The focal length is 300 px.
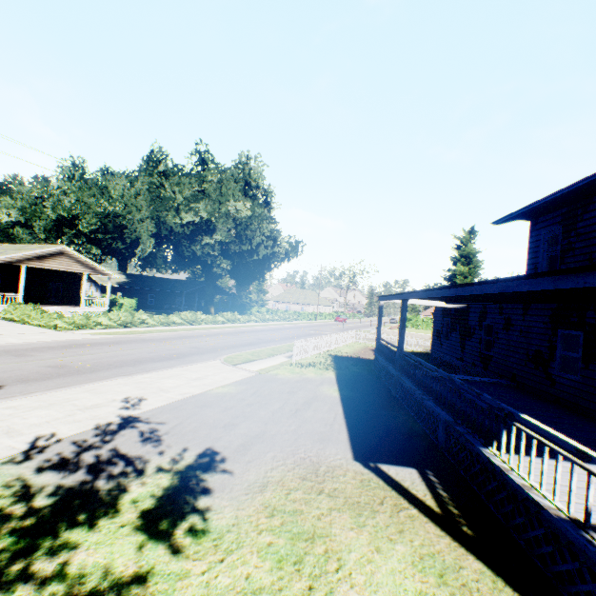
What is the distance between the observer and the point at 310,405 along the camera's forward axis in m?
10.8

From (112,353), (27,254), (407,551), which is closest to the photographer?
(407,551)

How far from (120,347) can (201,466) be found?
1421 cm

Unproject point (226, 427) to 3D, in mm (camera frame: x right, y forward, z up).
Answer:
(-1957, 8262, -3537)

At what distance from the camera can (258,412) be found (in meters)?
9.60

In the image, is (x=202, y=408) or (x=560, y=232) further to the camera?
(x=560, y=232)

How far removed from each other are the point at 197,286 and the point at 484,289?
4832 centimetres

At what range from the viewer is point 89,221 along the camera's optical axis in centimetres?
5114

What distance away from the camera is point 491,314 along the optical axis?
15179 millimetres

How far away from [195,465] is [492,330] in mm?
15108

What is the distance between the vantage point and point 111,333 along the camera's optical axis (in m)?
21.8

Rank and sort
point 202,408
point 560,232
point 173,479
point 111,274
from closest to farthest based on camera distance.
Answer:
point 173,479 < point 202,408 < point 560,232 < point 111,274

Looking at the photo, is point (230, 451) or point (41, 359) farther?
point (41, 359)

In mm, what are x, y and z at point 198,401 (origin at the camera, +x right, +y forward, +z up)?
(-3313, 10109, -3441)

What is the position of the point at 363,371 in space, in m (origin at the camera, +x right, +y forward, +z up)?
(3.71, 17.37, -4.22)

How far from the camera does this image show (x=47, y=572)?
3.70 m

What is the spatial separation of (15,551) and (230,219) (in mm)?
36138

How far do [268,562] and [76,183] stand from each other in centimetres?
6994

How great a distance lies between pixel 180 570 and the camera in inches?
154

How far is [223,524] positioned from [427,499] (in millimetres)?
3899

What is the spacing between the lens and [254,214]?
3683 centimetres

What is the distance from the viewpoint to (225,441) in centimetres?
750

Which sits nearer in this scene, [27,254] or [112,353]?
[112,353]
